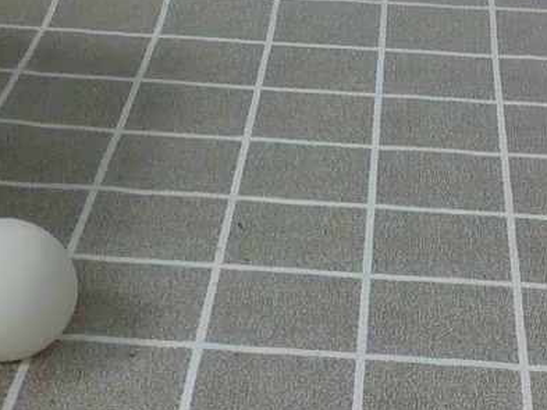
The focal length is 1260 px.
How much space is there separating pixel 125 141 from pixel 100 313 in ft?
0.322

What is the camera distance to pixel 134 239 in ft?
1.364

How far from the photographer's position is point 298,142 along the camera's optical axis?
46.2 centimetres

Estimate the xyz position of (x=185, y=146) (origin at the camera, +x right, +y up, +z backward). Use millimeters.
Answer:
(-32, 21, -460)

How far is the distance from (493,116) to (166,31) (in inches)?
5.82

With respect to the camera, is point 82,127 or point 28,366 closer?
point 28,366

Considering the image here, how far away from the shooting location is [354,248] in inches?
16.04

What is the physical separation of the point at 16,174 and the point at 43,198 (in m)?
0.020

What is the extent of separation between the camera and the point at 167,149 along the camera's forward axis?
45.9cm

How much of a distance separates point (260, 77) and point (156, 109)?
0.151 ft

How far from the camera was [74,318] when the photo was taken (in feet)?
1.256

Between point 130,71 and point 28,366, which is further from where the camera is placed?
point 130,71

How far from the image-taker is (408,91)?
0.489 metres

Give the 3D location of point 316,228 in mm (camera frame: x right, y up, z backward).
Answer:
(14, -8, -417)

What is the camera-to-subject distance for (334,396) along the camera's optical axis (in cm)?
35.1

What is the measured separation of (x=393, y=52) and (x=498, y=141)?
7.7 cm

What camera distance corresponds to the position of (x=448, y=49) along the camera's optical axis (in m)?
0.517

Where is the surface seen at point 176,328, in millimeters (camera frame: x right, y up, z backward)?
(-29, -37, -377)

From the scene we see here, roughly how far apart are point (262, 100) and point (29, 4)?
133mm

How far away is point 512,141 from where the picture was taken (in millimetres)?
458
